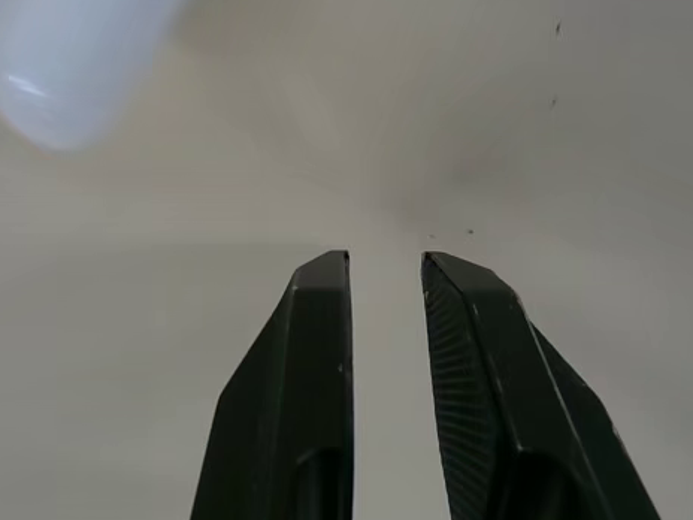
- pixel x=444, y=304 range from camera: 8.3cm.
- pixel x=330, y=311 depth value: 7.1cm.
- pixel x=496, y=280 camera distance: 8.0cm.
